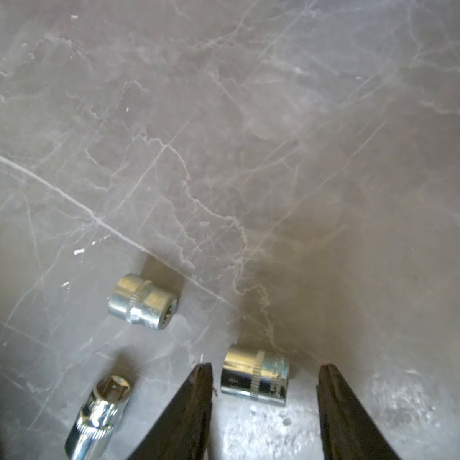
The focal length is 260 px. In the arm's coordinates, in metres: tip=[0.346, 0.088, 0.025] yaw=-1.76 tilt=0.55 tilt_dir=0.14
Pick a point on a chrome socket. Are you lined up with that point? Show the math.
Chrome socket: pixel (146, 305)
Going straight down, the gripper lands at: (259, 374)
Gap right in the image: about -0.047 m
Gap up in the image: about 0.023 m
Image right, in the arm's axes = (cos(yaw), sin(yaw)) = (cos(-1.76), sin(-1.76)) = (-0.188, -0.982)
Image up, in the arm's axes = (-sin(yaw), cos(yaw)) = (0.982, -0.188)
Move = gap right * image right + gap up * image up = -0.047 * (-0.188, -0.982) + 0.023 * (0.982, -0.188) = (0.031, 0.042) m
New position = tip + move = (0.346, 0.088) + (0.031, 0.042) = (0.377, 0.130) m
Length of the move = sqrt(0.031^2 + 0.042^2) = 0.052 m
Lined up (within 0.02 m)? 0.052 >= 0.02, so no
